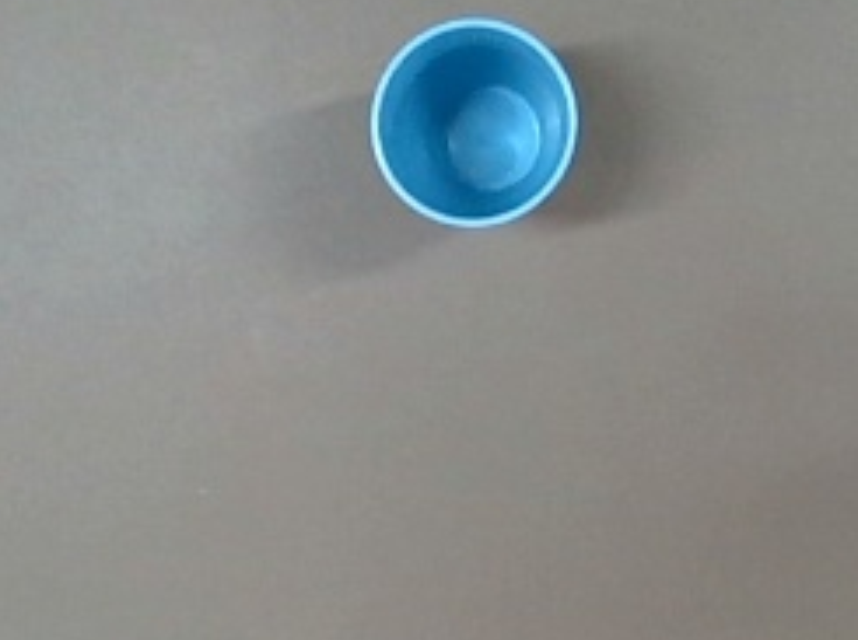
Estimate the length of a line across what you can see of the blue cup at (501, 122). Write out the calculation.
Real size ≈ 8.1 cm
Edges: (372, 122), (576, 122)
Size in pixels = 576 - 372 = 204 px
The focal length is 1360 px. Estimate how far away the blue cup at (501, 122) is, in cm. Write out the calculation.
Distance = focal length · real size / size in pixels = 1360 · 8.1 / 204 = 54.0 cm
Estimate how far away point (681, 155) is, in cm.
61.8
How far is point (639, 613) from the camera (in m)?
0.65
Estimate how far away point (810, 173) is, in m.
0.62
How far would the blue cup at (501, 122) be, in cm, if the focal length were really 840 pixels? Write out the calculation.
Distance = focal length · real size / size in pixels = 840 · 8.1 / 204 = 33.4 cm
